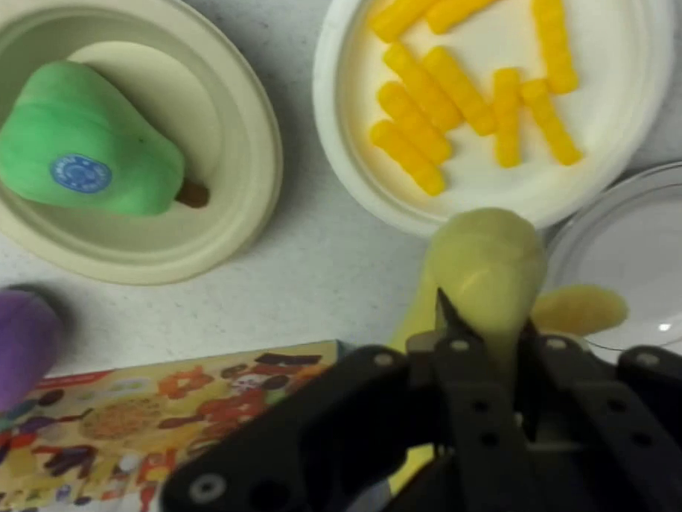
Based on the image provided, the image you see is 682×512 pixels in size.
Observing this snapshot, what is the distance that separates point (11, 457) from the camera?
33.2 centimetres

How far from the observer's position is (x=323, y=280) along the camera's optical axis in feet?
1.155

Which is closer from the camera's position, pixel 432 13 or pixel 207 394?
pixel 432 13

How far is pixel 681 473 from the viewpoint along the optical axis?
7.7 centimetres

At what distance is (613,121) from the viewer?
0.922 ft

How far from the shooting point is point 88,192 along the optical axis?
26.1 cm

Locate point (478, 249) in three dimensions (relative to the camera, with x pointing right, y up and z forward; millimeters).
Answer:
(37, 2, 146)

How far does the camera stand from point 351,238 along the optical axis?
1.097ft

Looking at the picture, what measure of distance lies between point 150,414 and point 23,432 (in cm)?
7.8

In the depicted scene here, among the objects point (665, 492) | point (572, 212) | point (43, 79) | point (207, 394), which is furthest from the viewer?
point (207, 394)

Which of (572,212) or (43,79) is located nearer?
(43,79)

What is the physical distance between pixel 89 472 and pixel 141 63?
0.729ft

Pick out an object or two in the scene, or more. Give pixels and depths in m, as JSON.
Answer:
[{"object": "green plush pear", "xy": [86, 139], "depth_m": 0.248}, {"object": "toy", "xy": [488, 258], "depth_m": 0.143}]

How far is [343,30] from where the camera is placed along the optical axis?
25.2cm

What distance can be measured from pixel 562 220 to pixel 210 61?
0.217m

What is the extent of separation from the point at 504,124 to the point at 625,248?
12.2 cm

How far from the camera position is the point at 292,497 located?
0.086 meters

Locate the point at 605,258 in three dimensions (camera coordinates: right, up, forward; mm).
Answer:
(166, -1, 333)
